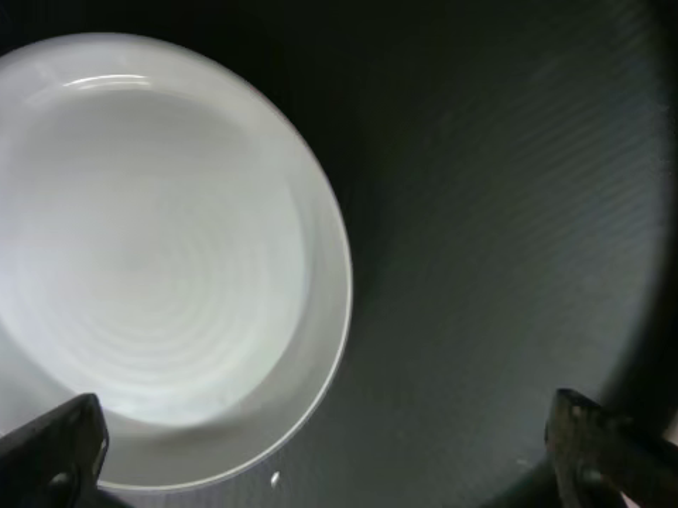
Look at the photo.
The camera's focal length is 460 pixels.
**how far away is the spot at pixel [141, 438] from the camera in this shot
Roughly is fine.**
205 mm

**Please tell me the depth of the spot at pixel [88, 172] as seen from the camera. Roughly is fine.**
187 mm

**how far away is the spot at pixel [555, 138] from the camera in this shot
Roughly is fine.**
181 mm

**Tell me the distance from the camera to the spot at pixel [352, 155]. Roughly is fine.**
187 mm

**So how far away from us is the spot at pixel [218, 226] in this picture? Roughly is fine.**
190 mm

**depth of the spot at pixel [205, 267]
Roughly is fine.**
193 mm

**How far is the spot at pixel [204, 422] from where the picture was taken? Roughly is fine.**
204 mm

